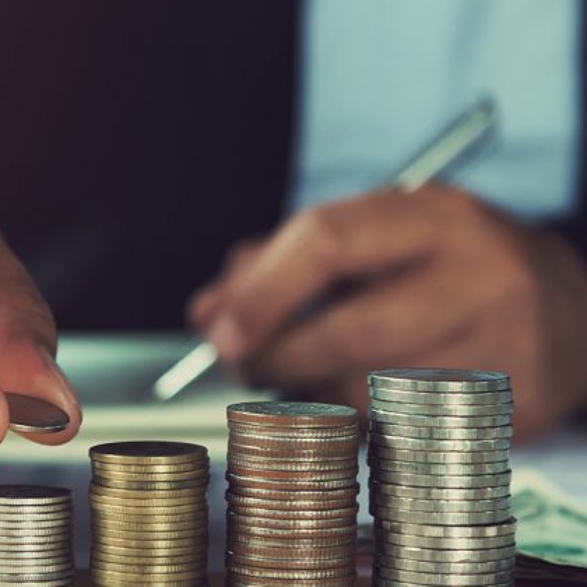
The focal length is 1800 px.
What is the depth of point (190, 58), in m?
0.71
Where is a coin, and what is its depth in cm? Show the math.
Location: (291, 482)
Edges: (228, 481), (357, 484)
Apparent span = sqrt((357 - 228)^2 + (484 - 481)^2) = 129 px
Real span: about 2.3 cm
Depth = focal length * real span / apparent span = 1800 * 2.3 / 129 = 32.1 cm
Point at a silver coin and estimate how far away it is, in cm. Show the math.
Location: (446, 566)
Edges: (376, 563), (515, 568)
Apparent span = sqrt((515 - 376)^2 + (568 - 563)^2) = 139 px
Real span: about 2.5 cm
Depth = focal length * real span / apparent span = 1800 * 2.5 / 139 = 32.4 cm
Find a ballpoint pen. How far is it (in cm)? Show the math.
Location: (403, 183)
Edges: (154, 399), (492, 108)
Apparent span = sqrt((492 - 154)^2 + (399 - 108)^2) = 446 px
Real span: about 13.5 cm
Depth = focal length * real span / apparent span = 1800 * 13.5 / 446 = 54.5 cm
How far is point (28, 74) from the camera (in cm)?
68.1
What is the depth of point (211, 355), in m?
0.51
